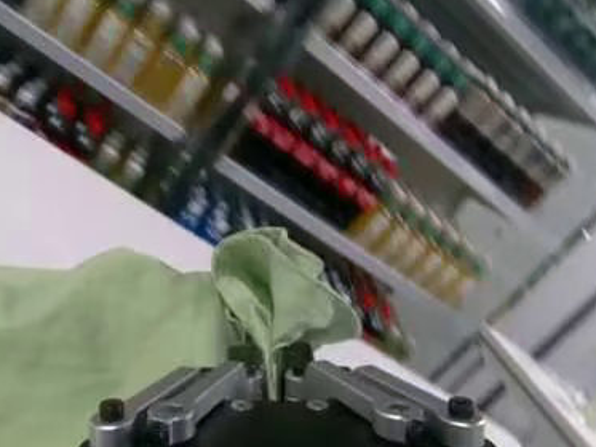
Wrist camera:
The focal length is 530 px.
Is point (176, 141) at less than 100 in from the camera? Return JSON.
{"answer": true}
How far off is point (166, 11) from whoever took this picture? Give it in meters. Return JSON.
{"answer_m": 1.152}
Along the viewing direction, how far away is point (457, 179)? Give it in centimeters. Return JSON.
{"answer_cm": 184.9}
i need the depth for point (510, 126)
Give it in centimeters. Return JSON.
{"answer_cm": 148.3}
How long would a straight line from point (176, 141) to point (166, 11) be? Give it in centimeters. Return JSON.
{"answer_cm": 28.7}
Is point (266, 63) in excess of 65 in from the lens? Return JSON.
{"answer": false}
